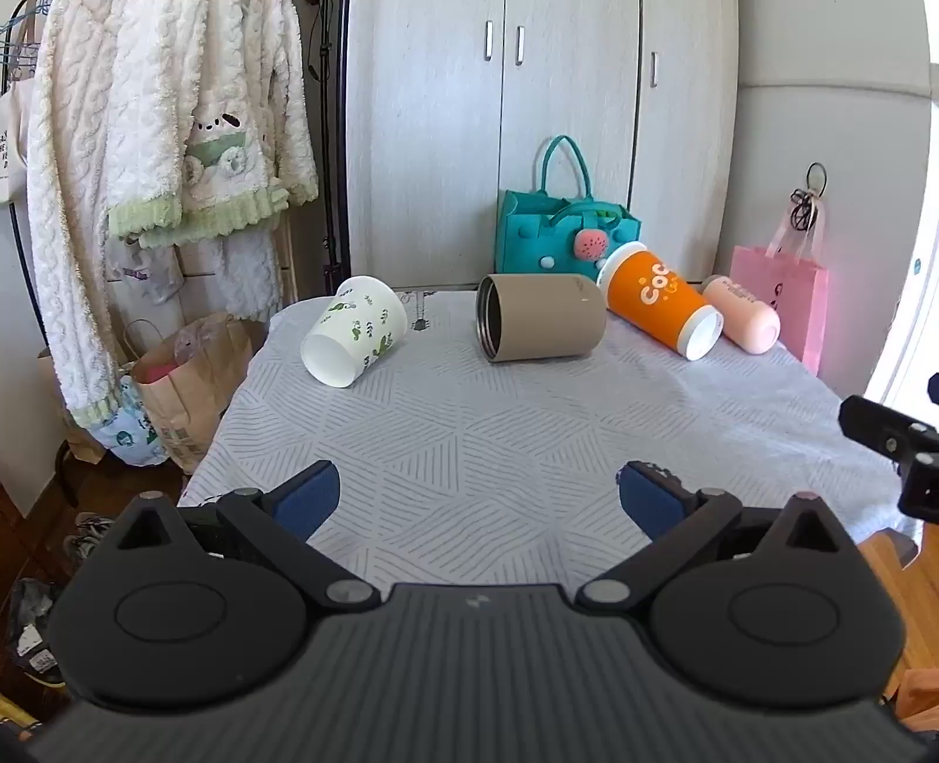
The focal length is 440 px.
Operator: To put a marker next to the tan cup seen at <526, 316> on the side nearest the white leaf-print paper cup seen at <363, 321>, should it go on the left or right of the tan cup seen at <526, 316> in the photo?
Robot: left
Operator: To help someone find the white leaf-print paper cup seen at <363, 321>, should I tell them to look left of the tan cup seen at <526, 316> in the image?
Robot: yes
